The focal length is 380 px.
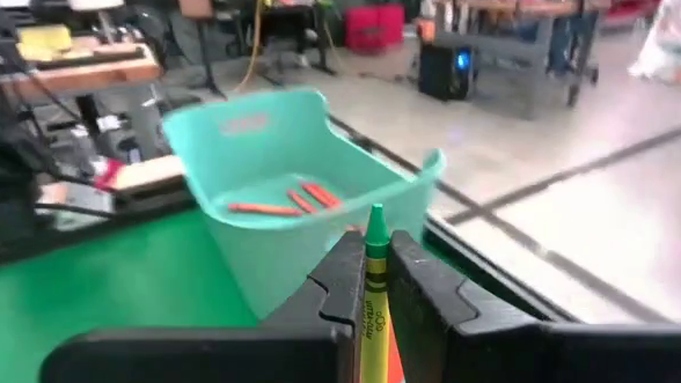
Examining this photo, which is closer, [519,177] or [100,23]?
[100,23]

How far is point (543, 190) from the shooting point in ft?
6.712

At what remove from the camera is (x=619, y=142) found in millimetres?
2504

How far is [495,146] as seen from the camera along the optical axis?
2.559 meters

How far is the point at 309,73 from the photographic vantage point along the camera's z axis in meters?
4.373

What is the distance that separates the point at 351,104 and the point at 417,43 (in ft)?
7.307

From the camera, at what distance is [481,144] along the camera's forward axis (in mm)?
2590

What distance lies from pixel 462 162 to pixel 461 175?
7.21 inches

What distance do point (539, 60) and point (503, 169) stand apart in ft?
3.591

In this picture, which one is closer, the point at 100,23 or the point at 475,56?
the point at 100,23

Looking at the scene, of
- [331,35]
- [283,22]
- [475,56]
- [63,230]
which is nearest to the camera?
[63,230]

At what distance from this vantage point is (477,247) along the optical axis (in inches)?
14.06

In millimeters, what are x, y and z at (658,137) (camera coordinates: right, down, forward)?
(2221, -380, 2555)

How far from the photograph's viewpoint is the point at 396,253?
8.9 cm

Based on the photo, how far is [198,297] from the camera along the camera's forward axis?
338mm

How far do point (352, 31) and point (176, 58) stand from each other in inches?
80.18

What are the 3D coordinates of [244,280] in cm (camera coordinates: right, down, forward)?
(-6.9, 6.4, 27.4)

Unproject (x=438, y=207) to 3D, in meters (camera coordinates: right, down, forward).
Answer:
(0.509, 0.084, 1.951)

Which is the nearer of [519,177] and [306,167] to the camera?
[306,167]

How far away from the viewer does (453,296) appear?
2.67 inches

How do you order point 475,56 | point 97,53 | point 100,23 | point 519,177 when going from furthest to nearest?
point 475,56
point 519,177
point 100,23
point 97,53

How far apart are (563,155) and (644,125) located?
3.100ft

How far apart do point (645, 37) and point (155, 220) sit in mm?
5485
